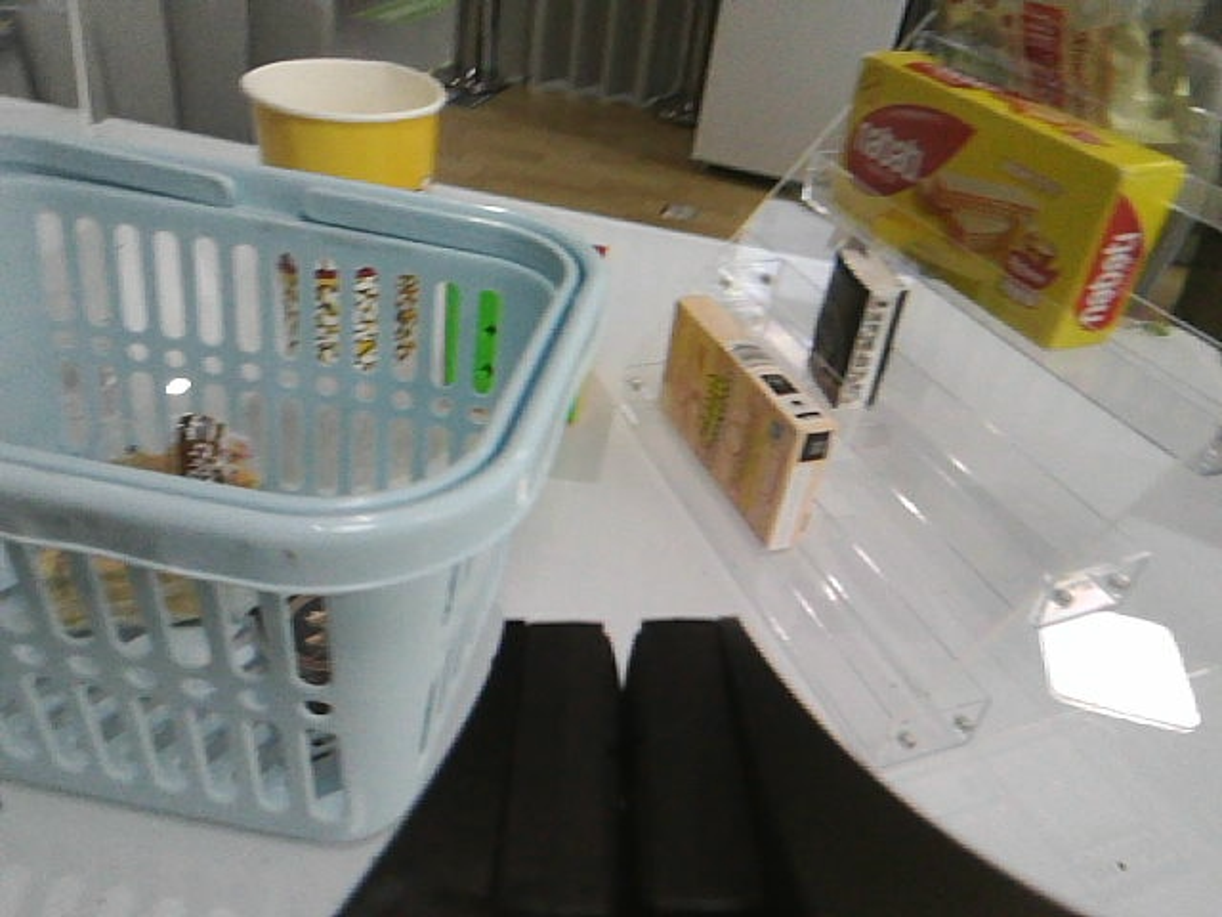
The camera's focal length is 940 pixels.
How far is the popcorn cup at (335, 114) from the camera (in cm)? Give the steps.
Actual size: about 10.4 cm
Edges: (251, 100), (437, 132)
Apparent size = sqrt((437 - 251)^2 + (132 - 100)^2) = 189 px
Depth = focal length * actual size / apparent size = 940 * 10.4 / 189 = 51.7 cm
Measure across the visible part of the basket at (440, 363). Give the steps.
Actual size: about 26.1 cm
Edges: (203, 815), (307, 176)
Apparent size = sqrt((307 - 203)^2 + (815 - 176)^2) = 647 px
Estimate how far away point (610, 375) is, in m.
0.667
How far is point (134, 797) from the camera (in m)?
0.350
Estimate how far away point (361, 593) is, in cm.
25.6
